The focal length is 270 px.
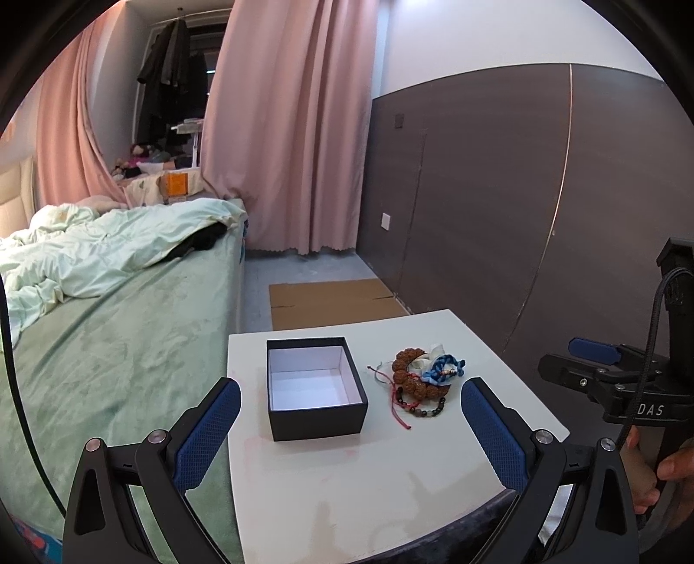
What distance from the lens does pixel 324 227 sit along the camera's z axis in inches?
69.51

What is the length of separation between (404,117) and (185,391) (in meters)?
1.50

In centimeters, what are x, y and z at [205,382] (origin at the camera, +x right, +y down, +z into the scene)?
(-20.3, 11.4, 32.7)

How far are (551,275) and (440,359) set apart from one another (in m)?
0.52

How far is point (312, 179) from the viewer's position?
1560 mm

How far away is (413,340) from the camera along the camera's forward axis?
1.493ft

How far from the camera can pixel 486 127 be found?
2.345 feet

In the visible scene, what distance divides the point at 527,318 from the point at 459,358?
45.0cm

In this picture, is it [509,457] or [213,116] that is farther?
[213,116]

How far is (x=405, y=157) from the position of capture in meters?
1.23

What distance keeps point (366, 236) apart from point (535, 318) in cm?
131.2

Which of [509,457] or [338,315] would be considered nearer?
[509,457]

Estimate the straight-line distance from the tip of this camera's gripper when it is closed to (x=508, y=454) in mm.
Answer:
86

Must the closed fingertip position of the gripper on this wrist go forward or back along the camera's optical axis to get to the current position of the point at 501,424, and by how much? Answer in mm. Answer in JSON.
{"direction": "back", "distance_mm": 59}

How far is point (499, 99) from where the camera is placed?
61.2 cm

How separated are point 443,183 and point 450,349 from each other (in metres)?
0.84

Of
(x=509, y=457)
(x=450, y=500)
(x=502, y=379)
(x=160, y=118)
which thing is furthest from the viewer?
(x=160, y=118)

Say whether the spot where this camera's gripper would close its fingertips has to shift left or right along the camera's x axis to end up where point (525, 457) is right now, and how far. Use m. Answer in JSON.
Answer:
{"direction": "right", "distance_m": 0.051}

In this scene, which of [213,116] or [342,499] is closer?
[342,499]

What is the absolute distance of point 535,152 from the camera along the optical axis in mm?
559

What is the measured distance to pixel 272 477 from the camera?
8.90 inches

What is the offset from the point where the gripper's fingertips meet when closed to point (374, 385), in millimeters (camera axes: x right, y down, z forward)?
(35, 83, 231)

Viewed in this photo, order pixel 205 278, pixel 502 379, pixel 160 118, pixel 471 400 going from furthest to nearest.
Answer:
pixel 160 118 → pixel 205 278 → pixel 502 379 → pixel 471 400

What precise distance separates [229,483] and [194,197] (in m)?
1.52

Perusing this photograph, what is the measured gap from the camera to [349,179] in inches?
63.83

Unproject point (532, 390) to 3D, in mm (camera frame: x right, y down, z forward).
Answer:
(573, 278, 659)

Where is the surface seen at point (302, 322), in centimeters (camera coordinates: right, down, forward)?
(-21.5, 9.7, 121.0)
